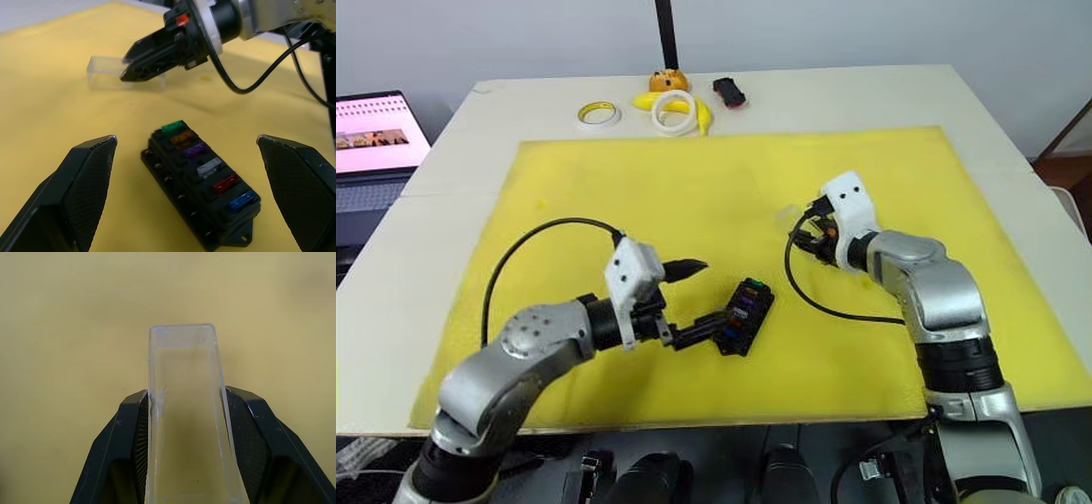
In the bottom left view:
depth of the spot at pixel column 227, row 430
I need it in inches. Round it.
3 inches
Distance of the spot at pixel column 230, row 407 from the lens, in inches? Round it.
3 inches
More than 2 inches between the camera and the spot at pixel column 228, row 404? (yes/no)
yes
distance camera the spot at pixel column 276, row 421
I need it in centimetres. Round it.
6 centimetres
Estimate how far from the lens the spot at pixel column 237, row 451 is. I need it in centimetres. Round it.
8 centimetres
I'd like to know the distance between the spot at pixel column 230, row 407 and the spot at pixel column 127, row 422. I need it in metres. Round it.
0.04 metres
